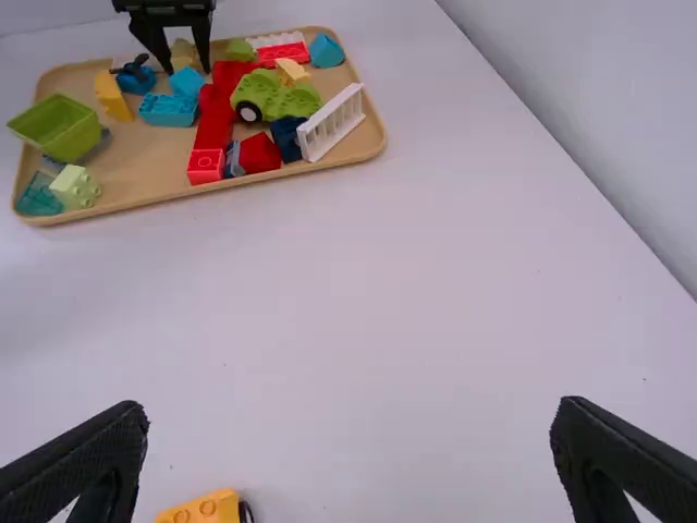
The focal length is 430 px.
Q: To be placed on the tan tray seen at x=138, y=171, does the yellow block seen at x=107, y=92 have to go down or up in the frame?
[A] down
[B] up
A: [A] down
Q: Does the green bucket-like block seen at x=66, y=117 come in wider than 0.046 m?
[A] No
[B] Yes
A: [B] Yes
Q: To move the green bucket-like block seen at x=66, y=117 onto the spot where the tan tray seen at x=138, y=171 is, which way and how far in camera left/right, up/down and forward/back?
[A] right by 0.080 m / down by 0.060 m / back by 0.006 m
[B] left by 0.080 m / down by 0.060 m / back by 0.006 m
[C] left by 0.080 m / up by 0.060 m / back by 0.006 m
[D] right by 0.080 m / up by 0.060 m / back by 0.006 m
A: [A] right by 0.080 m / down by 0.060 m / back by 0.006 m
